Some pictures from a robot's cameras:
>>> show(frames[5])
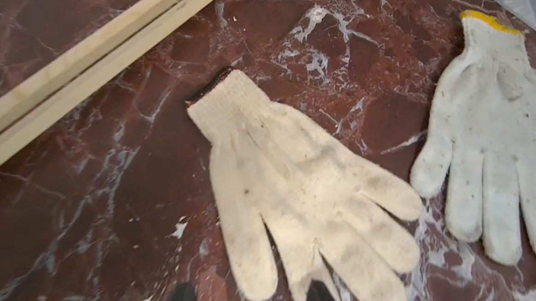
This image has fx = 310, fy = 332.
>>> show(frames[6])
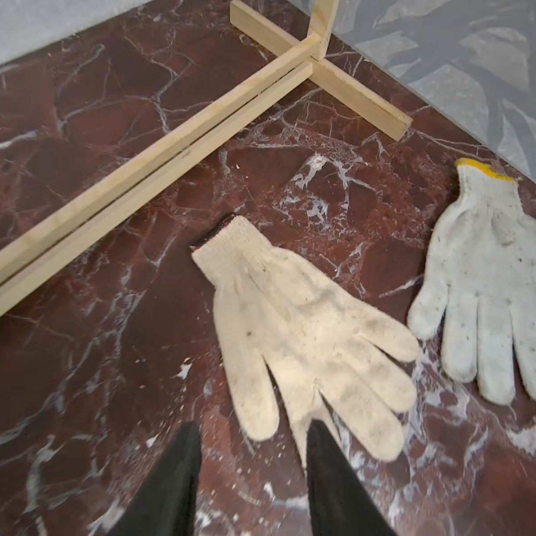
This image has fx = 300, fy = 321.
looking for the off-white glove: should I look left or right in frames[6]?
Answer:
Right.
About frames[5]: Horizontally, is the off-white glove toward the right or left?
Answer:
Right.
